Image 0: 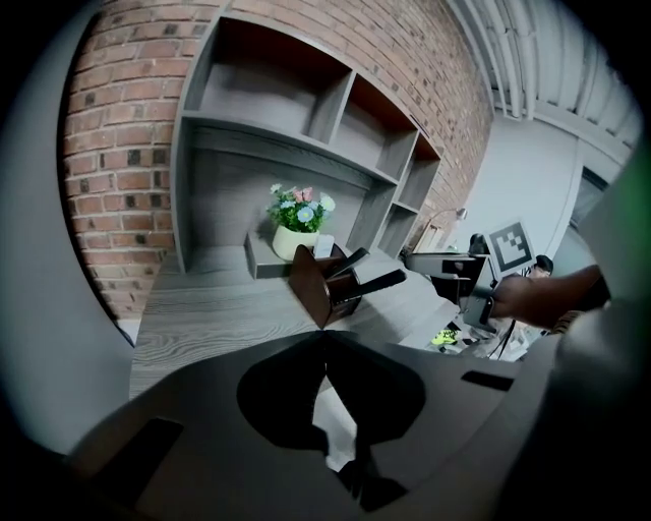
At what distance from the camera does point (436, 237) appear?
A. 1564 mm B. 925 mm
B
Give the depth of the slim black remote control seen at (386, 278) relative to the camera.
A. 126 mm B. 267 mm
B
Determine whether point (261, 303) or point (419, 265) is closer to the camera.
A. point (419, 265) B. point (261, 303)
A
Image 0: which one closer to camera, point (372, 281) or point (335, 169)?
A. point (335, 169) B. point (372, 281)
B
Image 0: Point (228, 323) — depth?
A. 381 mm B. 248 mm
B
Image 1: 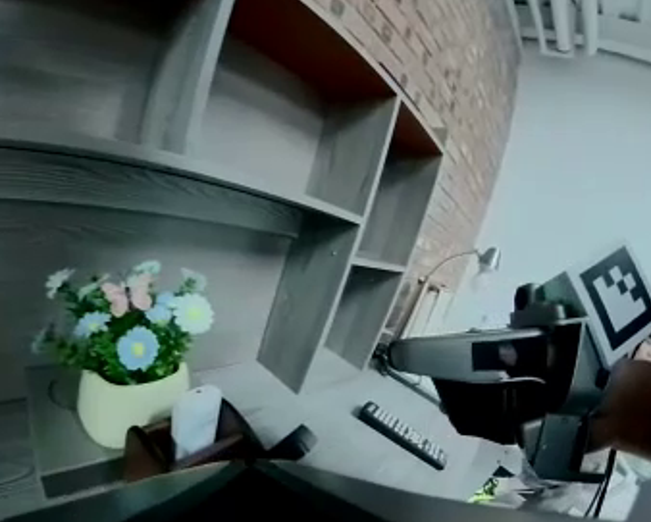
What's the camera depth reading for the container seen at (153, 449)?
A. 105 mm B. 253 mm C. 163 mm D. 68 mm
C
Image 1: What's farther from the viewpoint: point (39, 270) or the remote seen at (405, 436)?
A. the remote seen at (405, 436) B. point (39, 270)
A
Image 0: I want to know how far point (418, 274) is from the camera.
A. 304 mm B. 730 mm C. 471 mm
B
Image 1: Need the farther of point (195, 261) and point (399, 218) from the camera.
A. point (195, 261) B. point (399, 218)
B
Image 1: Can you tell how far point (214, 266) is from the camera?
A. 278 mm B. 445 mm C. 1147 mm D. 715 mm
B
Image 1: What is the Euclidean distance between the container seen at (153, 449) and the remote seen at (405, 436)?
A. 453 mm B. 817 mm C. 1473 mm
A
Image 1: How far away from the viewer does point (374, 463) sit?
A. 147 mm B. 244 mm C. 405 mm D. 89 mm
C
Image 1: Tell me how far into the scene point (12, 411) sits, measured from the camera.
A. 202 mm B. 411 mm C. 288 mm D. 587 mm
A
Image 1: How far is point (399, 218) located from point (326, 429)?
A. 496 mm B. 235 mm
A
